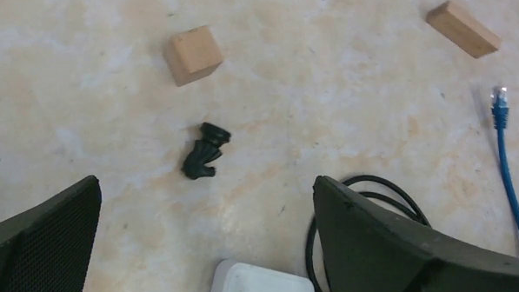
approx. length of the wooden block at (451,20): 78mm
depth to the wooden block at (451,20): 377mm
